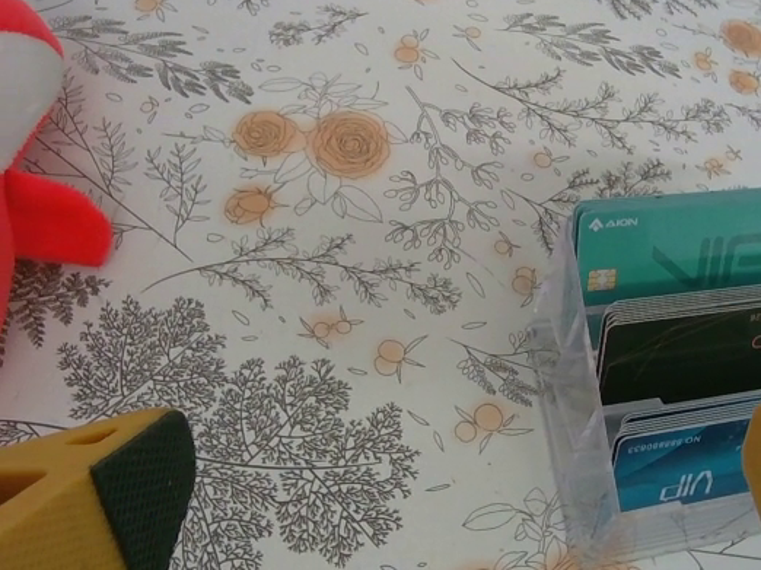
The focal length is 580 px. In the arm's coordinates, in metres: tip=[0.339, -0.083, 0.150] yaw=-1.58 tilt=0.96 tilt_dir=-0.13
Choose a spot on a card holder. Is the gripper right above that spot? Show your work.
Card holder: at (582, 427)
Spot straight below the gripper: (405, 492)
Offset right in the image ~ 0.060 m
Offset up in the image ~ 0.020 m
Image right, in the arm's axes = (cos(yaw), sin(yaw)) = (cos(-1.58), sin(-1.58)) = (-0.009, -1.000)
Image up, in the arm's axes = (-sin(yaw), cos(yaw)) = (1.000, -0.009)
Move = offset right * image right + offset up * image up = 0.060 * (-0.009, -1.000) + 0.020 * (1.000, -0.009) = (0.019, -0.060) m
Goal = tip + move = (0.339, -0.083) + (0.019, -0.060) = (0.358, -0.143) m
Distance to move = sqrt(0.019**2 + (-0.060)**2) = 0.063 m
Lined up (within 0.02 m)? 0.063 >= 0.02, so no
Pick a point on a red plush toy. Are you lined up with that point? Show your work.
Red plush toy: at (47, 220)
Spot straight below the gripper: (405, 492)
Offset right in the image ~ -0.145 m
Offset up in the image ~ 0.094 m
Image right, in the arm's axes = (cos(yaw), sin(yaw)) = (cos(-1.58), sin(-1.58)) = (-0.009, -1.000)
Image up, in the arm's axes = (-sin(yaw), cos(yaw)) = (1.000, -0.009)
Move = offset right * image right + offset up * image up = -0.145 * (-0.009, -1.000) + 0.094 * (1.000, -0.009) = (0.095, 0.144) m
Goal = tip + move = (0.339, -0.083) + (0.095, 0.144) = (0.434, 0.061) m
Distance to move = sqrt(0.095**2 + 0.144**2) = 0.173 m
Lined up (within 0.02 m)? 0.173 >= 0.02, so no
